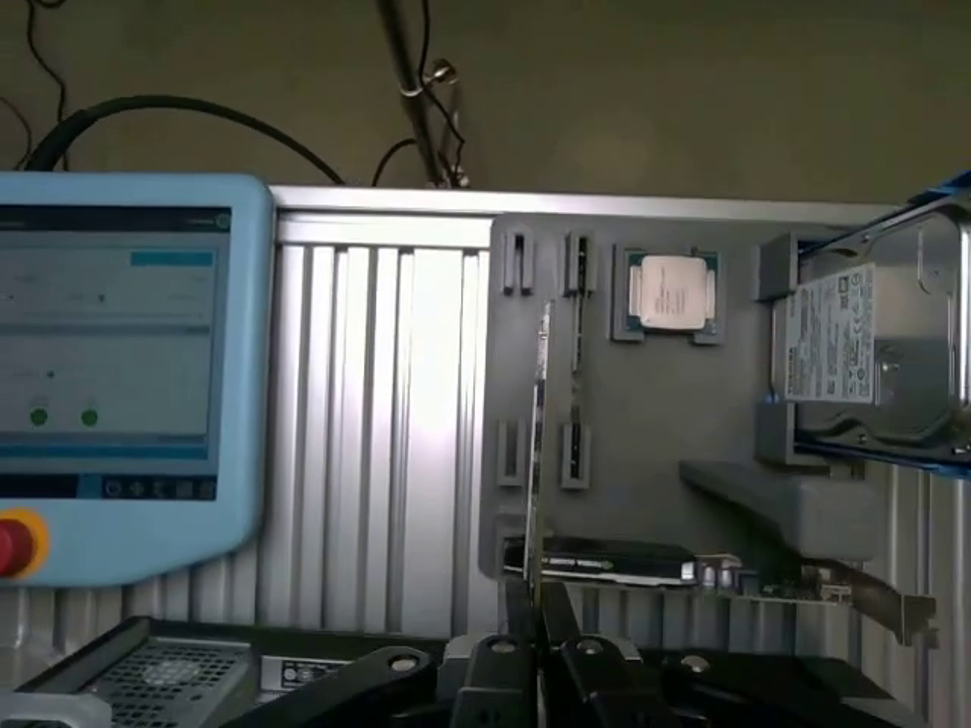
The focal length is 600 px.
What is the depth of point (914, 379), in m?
0.232
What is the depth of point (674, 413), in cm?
35.2
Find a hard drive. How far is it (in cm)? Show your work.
Position in the image: (871, 349)
Edge pixels: (871, 225), (871, 457)
Size in pixels = 457 - 225 = 232 px
Real size ≈ 10.4 cm
Distance = focal length * real size / size in pixels = 600 * 10.4 / 232 = 26.9 cm
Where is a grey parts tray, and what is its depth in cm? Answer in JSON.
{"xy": [656, 401], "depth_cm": 35.2}
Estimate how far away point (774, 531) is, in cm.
23.6
